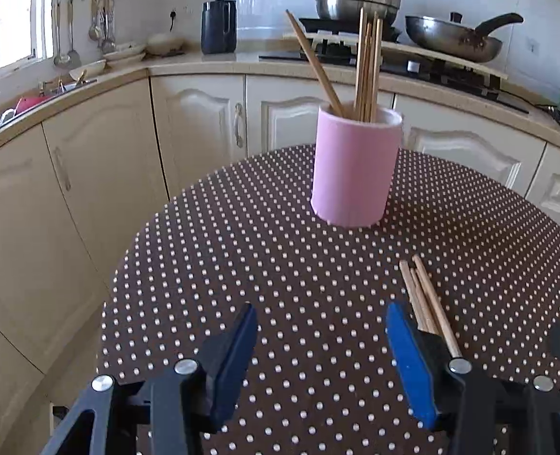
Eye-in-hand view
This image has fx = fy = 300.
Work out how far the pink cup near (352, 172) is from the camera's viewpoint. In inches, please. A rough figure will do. 10
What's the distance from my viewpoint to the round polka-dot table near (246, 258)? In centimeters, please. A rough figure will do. 26
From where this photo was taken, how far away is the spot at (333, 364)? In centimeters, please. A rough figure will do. 18
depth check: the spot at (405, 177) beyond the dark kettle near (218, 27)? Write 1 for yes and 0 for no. 0
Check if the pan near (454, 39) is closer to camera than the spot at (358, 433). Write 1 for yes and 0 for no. 0
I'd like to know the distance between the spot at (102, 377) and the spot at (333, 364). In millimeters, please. 151
